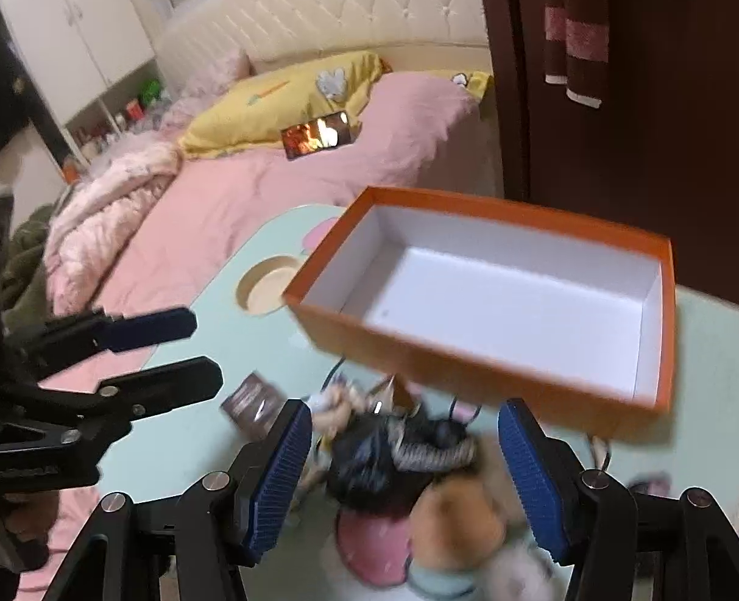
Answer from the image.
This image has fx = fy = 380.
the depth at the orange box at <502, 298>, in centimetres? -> 27.7
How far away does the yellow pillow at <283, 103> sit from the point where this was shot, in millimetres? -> 742
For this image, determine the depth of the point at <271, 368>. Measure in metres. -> 0.292
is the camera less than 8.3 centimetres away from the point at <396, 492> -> nope
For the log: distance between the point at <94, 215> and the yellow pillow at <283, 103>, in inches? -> 22.2
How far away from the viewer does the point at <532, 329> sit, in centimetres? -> 25.4
